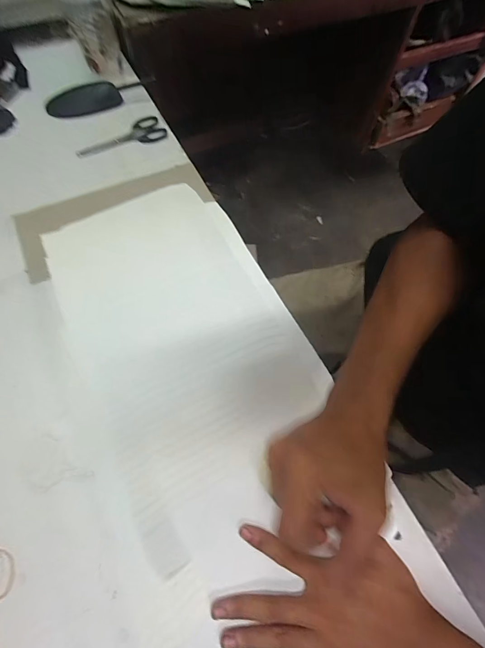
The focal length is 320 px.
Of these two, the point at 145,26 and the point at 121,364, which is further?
the point at 145,26

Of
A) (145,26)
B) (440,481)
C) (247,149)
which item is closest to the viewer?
(440,481)

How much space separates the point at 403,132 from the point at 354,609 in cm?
144.4

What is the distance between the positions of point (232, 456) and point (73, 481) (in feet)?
0.538

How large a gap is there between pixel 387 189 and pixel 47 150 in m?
1.348

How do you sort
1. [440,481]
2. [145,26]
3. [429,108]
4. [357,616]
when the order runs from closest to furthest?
[357,616], [440,481], [145,26], [429,108]

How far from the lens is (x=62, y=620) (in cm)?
28.7

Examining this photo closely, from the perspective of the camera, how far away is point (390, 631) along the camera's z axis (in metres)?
0.257

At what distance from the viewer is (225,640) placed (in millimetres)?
274

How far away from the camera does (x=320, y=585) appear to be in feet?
0.921

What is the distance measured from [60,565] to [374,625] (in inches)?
10.99

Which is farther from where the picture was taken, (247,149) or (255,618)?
(247,149)

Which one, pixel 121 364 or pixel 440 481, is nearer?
pixel 121 364

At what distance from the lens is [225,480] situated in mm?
325

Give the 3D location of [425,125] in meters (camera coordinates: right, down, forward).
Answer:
(0.689, -0.748, 1.214)

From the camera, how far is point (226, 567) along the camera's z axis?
0.972 ft

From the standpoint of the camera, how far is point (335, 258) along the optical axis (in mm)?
1377

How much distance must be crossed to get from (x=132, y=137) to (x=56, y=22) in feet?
1.299

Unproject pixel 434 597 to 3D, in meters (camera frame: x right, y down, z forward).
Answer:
(0.182, 0.258, 0.304)

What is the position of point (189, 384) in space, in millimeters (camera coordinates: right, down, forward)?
(-58, 66, 354)

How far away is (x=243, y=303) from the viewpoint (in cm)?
39.5

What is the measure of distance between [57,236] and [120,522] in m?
0.355

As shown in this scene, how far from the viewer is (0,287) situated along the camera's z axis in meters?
0.424
